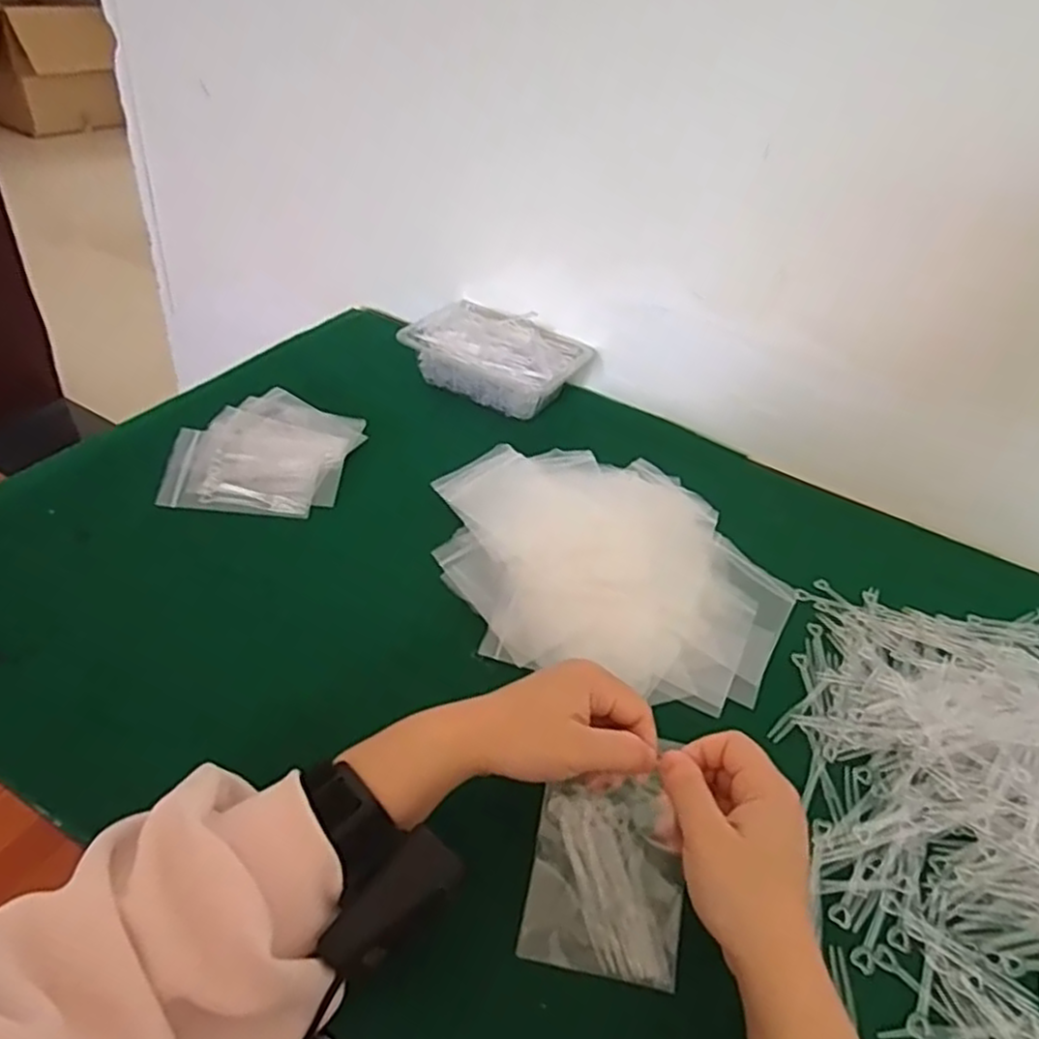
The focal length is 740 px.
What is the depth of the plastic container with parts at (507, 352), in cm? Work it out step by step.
Edges: (404, 327), (558, 392)
Physical span: about 18.1 cm
Span in pixels = sqrt((558 - 404)^2 + (392 - 327)^2) = 167 px
Distance = focal length * physical span / span in pixels = 740 * 18.1 / 167 = 80.2 cm
